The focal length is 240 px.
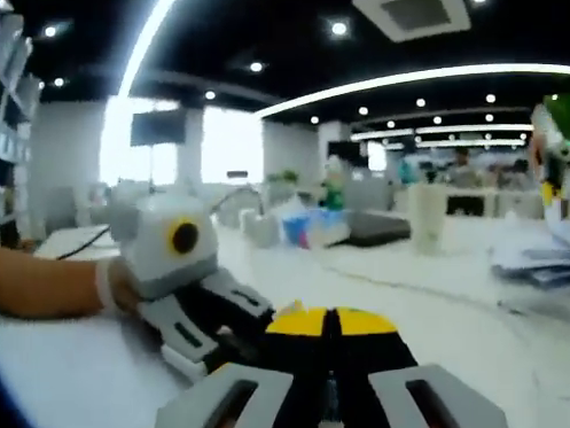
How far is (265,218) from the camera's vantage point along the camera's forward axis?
53.9 centimetres

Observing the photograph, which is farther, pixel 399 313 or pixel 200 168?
pixel 200 168

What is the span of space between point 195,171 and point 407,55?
4.188m

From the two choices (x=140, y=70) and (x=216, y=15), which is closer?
(x=216, y=15)

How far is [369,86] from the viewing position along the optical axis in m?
3.670

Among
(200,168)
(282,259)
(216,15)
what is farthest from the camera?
(200,168)

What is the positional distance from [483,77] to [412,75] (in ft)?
5.095

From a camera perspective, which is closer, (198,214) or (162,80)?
(198,214)

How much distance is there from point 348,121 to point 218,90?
3.162 meters

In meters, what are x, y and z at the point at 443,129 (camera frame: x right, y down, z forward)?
(3.501, -1.905, 4.395)

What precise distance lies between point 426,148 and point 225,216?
5102 millimetres

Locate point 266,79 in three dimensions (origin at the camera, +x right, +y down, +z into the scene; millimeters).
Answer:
(-427, -2480, 4073)

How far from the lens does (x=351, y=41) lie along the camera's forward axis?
2.655m

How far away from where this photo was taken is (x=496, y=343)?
0.126 meters

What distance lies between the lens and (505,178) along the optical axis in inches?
109.68

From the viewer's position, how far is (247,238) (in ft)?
1.920

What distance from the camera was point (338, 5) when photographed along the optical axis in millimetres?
1905

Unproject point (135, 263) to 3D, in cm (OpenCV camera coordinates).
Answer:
(-10.0, 3.3, 13.7)

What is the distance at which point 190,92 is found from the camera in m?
4.237

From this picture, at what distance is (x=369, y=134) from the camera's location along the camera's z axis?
200.87 inches

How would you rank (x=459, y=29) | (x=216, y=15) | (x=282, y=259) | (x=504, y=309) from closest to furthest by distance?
(x=504, y=309)
(x=282, y=259)
(x=459, y=29)
(x=216, y=15)

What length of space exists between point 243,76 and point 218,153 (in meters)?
1.607

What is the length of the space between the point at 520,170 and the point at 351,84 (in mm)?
3820
